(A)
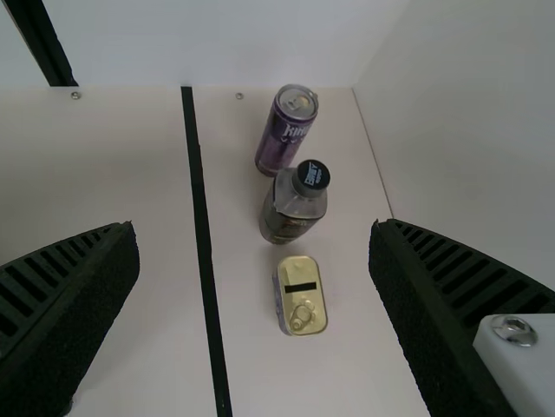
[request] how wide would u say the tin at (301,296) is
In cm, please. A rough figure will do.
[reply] The tin at (301,296) is approximately 6 centimetres in width.
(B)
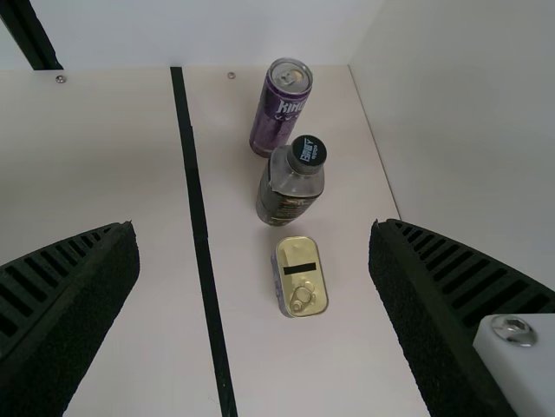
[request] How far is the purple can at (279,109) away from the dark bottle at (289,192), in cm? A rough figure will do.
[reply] The distance separating the purple can at (279,109) and the dark bottle at (289,192) is roughly 11 centimetres.
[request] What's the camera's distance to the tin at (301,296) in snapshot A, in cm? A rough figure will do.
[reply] The z-distance from the camera to the tin at (301,296) in snapshot A is 44 centimetres.
